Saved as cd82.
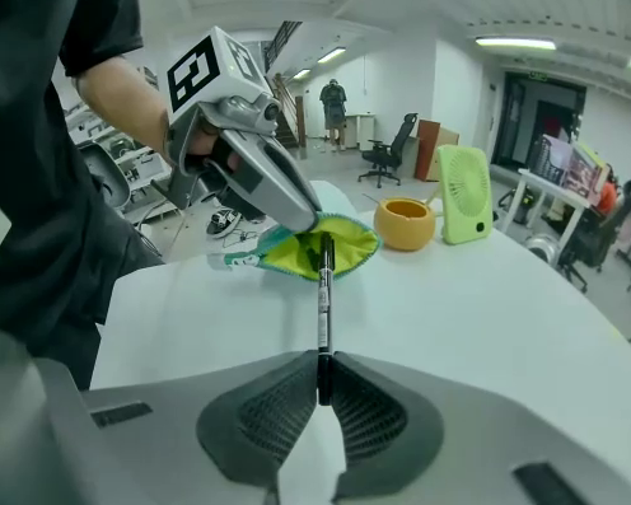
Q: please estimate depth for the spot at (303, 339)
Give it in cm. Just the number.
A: 18.1
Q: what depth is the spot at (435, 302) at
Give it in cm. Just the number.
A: 19.7
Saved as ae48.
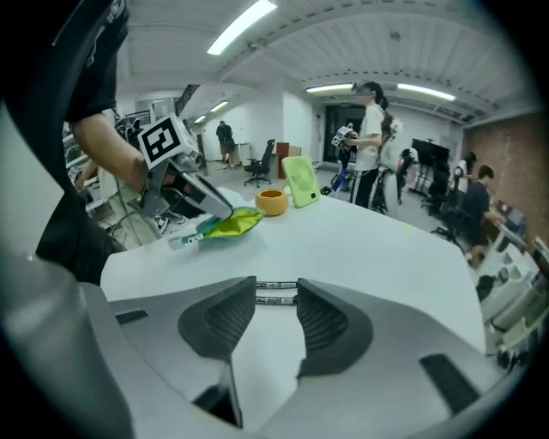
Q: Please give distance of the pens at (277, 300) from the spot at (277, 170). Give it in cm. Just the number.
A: 347.7
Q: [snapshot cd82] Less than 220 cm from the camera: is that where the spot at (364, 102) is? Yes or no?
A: No
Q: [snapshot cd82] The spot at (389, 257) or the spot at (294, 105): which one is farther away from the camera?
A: spot at (294, 105)
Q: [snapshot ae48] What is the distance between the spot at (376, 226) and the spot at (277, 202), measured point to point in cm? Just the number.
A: 28.3
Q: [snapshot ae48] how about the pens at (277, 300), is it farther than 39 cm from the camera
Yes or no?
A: No
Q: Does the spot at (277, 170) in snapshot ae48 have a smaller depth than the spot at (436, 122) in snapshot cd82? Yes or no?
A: No
